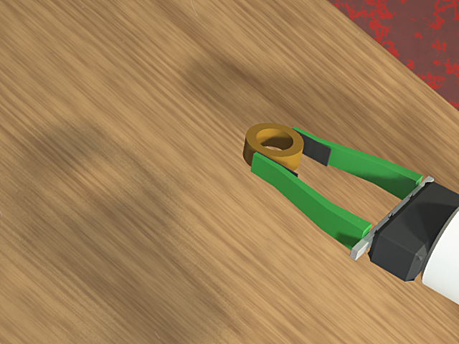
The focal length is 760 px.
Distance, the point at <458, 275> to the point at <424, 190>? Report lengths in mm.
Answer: Close to 87 mm.
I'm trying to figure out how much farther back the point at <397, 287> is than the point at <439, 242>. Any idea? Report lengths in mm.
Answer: Roughly 283 mm.
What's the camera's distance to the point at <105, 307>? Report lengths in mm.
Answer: 770 mm or so.
